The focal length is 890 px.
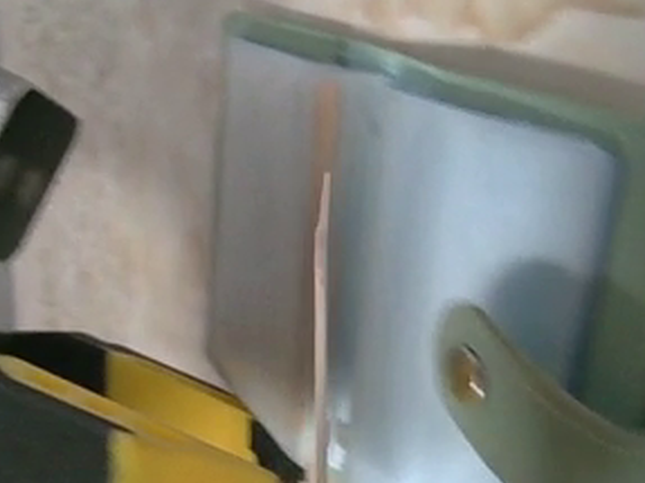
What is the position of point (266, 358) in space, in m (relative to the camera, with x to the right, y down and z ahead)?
(-0.016, 0.034, 0.254)

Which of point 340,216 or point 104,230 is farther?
point 104,230

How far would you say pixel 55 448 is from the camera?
155 mm

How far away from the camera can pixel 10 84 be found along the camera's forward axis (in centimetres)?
20.1

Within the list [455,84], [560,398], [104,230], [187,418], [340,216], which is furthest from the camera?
[104,230]

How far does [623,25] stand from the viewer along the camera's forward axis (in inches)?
5.34

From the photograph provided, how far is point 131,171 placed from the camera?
1.168ft

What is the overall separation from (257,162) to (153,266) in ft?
0.342

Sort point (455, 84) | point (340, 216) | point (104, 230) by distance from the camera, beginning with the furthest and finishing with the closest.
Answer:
point (104, 230) → point (340, 216) → point (455, 84)

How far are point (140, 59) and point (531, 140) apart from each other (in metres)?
0.217

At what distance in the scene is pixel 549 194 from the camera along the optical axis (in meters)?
0.147

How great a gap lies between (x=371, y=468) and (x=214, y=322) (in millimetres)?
104

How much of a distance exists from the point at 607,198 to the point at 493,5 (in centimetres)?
4.5

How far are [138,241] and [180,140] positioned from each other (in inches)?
2.56

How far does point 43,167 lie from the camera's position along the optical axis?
0.743 ft

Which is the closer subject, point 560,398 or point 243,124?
point 560,398

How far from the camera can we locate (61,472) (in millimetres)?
155

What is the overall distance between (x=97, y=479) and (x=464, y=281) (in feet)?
0.248

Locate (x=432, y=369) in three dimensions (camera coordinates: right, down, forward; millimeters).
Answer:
(22, 26, 174)

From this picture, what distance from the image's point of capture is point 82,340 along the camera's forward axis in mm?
247

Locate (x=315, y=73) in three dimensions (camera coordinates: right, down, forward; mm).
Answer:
(-2, -40, 218)

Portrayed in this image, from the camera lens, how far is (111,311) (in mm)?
395

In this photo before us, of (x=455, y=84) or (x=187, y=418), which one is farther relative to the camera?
(x=187, y=418)
